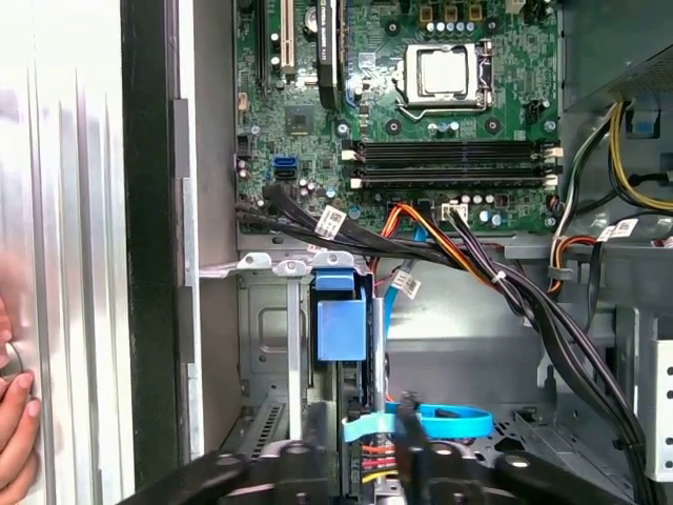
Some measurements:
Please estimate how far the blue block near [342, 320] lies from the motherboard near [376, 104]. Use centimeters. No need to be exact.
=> 20 cm
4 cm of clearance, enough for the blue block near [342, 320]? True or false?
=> true
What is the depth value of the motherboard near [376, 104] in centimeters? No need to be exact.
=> 31 cm
